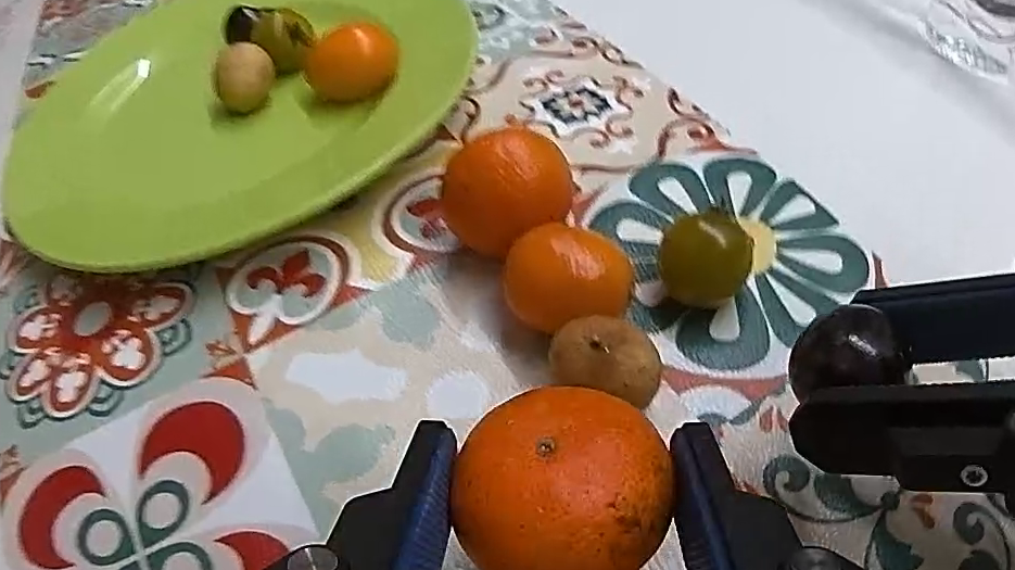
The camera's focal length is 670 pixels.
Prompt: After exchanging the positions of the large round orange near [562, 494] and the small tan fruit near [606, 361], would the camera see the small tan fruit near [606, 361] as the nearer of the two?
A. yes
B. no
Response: A. yes

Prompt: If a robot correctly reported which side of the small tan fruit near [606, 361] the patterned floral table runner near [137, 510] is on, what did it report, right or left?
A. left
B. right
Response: A. left

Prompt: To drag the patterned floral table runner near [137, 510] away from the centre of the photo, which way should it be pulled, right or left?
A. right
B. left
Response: B. left

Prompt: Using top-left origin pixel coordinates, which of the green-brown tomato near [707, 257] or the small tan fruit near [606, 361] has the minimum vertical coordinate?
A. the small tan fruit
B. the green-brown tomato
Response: B. the green-brown tomato

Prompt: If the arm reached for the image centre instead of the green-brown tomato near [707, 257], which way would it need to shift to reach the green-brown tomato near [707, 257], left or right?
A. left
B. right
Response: B. right

